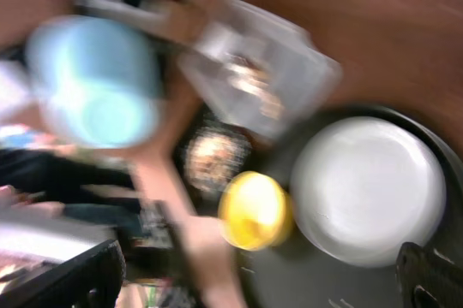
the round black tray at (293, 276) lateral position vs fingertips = Right by 5.4 cm.
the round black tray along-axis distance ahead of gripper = 22.5 cm.
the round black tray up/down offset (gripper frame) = Down by 26.4 cm.
